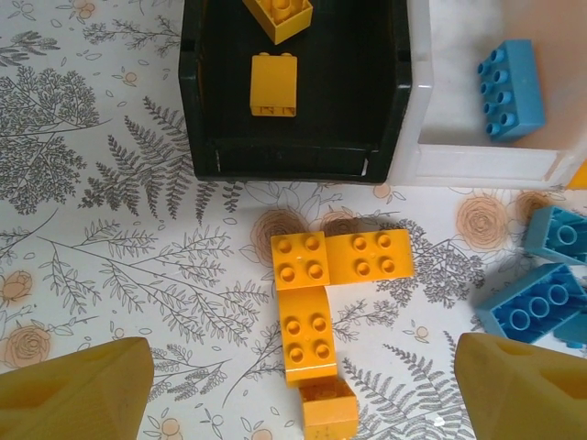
If the hand sits mid-frame, which side of it, right or left, has less room to spare because of the white container at 445,148?
Right

If motion from the orange-yellow lego at 273,73's position to the light blue lego at 510,84's position continued one more equal step, would it end up to the right or left of the light blue lego at 510,84?
Right

Would sliding the orange-yellow lego at 273,73 rightward in the image start closing the horizontal gap to the light blue lego at 510,84?
Yes

